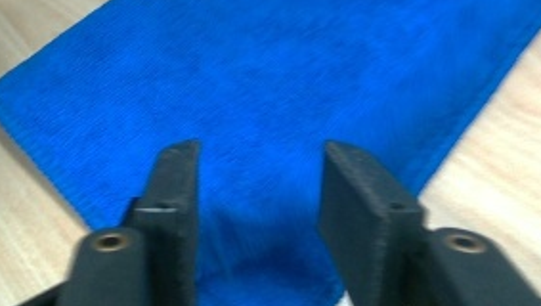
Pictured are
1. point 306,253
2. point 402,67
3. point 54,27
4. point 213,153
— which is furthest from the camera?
point 54,27

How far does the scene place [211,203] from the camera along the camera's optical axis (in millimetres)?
132

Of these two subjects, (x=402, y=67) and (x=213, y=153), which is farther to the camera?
(x=402, y=67)

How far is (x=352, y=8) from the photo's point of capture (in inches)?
7.29

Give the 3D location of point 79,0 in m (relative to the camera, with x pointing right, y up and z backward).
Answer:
(-0.096, 0.076, -0.198)

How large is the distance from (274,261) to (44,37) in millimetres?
153

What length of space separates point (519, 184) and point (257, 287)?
100 mm

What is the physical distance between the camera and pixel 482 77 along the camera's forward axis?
0.568 feet

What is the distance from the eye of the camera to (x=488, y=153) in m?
0.159

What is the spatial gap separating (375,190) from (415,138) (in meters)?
0.086

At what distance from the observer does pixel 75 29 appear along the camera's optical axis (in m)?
0.180

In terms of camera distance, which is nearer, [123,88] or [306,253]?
[306,253]

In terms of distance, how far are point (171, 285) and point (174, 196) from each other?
1.6cm

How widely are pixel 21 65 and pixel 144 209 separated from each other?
14.3 cm

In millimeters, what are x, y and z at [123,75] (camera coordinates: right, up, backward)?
(-62, 33, -169)

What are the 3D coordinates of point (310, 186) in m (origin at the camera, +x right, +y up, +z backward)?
(0.013, -0.011, -0.137)

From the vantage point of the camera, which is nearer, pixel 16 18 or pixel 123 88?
pixel 123 88

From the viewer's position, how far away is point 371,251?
2.97 inches

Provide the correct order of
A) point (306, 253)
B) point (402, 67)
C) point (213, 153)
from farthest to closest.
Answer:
point (402, 67) → point (213, 153) → point (306, 253)

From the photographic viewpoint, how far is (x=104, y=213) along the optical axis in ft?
0.451

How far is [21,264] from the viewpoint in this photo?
0.137 metres

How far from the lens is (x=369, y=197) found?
7.7 centimetres
